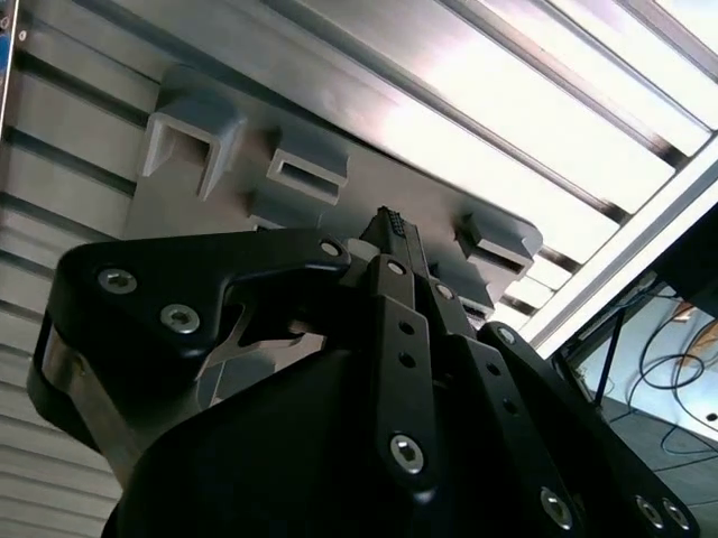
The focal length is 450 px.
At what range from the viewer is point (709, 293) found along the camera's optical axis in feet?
2.770

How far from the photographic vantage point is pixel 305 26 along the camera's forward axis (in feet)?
0.638

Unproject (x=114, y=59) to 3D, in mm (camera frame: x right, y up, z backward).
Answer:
(-112, 95, -202)

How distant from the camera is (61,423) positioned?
0.283ft

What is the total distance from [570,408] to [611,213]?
0.634 ft

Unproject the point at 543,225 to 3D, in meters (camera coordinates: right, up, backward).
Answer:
(0.107, 0.023, -0.255)

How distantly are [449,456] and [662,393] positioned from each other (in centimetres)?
169.6

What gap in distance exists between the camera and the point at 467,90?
0.694 ft

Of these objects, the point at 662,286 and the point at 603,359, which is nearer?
the point at 662,286

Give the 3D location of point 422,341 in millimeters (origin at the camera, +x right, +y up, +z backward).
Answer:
(14, -16, -95)

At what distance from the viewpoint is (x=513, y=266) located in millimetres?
237

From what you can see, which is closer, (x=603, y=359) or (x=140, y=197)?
(x=140, y=197)

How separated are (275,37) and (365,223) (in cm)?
10.1

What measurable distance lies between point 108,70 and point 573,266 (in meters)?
0.275

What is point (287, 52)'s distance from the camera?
0.657 feet

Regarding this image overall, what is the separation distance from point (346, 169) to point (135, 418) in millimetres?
162

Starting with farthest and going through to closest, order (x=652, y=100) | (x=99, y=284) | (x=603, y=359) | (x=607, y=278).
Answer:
1. (x=603, y=359)
2. (x=607, y=278)
3. (x=652, y=100)
4. (x=99, y=284)

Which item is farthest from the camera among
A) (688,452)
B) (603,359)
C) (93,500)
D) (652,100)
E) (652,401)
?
(688,452)

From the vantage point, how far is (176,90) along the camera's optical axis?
8.08 inches

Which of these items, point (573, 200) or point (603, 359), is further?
point (603, 359)

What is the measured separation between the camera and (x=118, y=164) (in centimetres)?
22.9

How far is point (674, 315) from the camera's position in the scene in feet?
4.017

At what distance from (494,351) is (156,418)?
7.2cm
